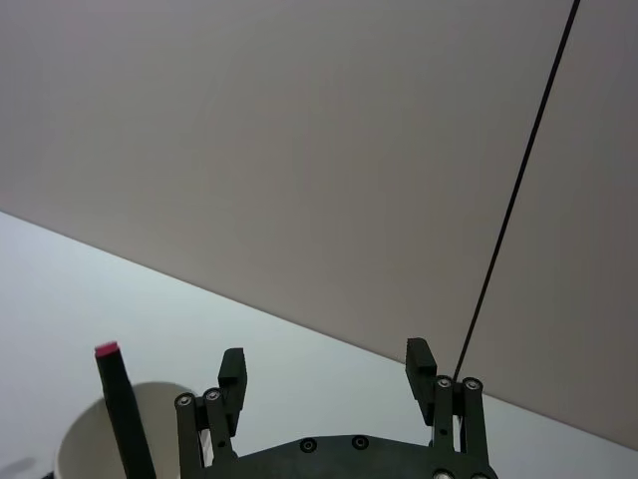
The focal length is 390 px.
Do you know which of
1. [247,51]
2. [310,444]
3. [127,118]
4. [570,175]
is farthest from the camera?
[127,118]

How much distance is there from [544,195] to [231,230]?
37.1cm

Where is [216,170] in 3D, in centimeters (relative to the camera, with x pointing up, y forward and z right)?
(9.1, 51.0, -12.9)

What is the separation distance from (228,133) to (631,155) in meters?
0.40

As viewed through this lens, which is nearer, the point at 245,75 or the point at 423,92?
the point at 423,92

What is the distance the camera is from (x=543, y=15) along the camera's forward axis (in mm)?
310

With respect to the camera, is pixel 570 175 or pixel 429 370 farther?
pixel 570 175

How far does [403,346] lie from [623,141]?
0.996ft

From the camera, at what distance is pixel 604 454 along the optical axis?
15.79 inches

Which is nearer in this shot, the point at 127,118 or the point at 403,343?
the point at 403,343

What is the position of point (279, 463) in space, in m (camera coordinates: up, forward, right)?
(-0.058, 0.102, -0.010)

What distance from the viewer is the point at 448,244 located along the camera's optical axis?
0.41m

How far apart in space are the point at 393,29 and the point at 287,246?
0.27 m

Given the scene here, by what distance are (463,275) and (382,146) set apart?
16.1 cm

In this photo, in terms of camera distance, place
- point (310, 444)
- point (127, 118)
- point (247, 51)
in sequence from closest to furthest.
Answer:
point (310, 444) → point (247, 51) → point (127, 118)

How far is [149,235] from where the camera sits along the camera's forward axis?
60.7 centimetres

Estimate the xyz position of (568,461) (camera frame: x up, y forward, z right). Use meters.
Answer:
(-0.223, 0.392, 0.254)

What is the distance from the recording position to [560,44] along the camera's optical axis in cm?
31.2

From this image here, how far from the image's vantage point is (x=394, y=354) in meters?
0.49

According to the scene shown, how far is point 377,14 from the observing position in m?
0.36

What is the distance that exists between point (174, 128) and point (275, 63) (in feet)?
0.56

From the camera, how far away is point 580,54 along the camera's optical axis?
1.008 feet

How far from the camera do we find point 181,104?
0.49 m
